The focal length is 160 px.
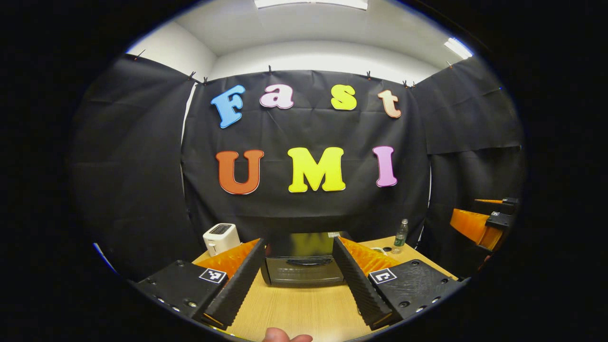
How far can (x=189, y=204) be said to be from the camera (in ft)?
2.37

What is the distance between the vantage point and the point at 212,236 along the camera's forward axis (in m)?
0.50

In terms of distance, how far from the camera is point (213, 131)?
0.79 metres

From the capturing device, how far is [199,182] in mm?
737

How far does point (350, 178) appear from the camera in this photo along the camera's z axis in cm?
84.2

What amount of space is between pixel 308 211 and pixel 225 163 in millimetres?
572

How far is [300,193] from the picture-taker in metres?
0.83

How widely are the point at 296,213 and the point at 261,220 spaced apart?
0.661 feet

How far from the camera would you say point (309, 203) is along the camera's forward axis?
82.1 cm

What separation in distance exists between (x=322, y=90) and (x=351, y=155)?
520 millimetres

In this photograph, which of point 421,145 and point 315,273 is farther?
point 421,145

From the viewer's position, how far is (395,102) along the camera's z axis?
84.5cm

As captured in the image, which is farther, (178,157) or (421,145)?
(421,145)

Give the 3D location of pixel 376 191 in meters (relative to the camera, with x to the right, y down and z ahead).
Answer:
(0.442, 0.113, 0.830)

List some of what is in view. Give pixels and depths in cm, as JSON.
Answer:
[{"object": "shut oven", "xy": [304, 263], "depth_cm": 34.9}]

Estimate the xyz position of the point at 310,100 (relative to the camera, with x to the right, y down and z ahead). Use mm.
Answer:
(45, -523, 848)

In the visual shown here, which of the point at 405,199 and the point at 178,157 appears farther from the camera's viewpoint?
the point at 405,199

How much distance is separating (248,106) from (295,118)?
0.32 m
